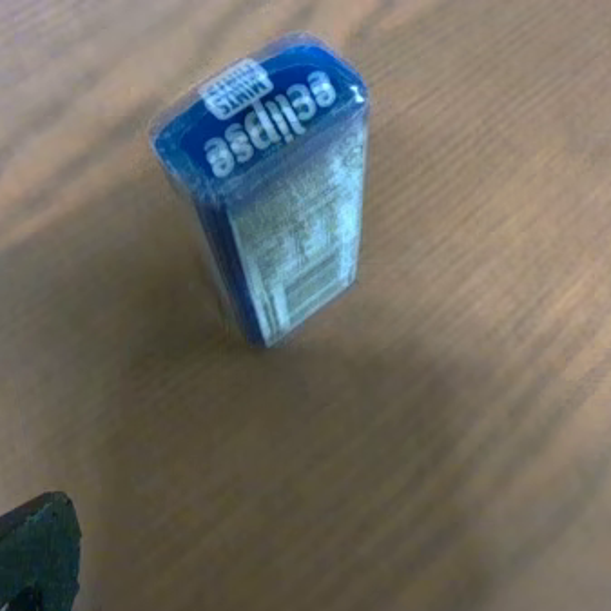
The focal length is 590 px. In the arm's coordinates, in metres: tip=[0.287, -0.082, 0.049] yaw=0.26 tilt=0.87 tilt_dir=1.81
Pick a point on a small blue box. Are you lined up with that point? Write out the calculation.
Small blue box: at (260, 142)
Where the gripper would land if it went straight down: (352, 562)
Gap right in the image ≈ -0.018 m
Gap up in the image ≈ 0.064 m
Image right, in the arm's axes = (cos(yaw), sin(yaw)) = (cos(0.26), sin(0.26)) = (0.966, 0.257)
Image up, in the arm's axes = (-sin(yaw), cos(yaw)) = (-0.257, 0.966)
Move = gap right × image right + gap up × image up = -0.018 × (0.966, 0.257) + 0.064 × (-0.257, 0.966) = (-0.034, 0.057) m
New position = tip + move = (0.287, -0.082) + (-0.034, 0.057) = (0.253, -0.025) m
Length of the move = √((-0.034)² + 0.057²) = 0.066 m
Lined up (within 0.02 m)? 0.066 ≥ 0.02, so no
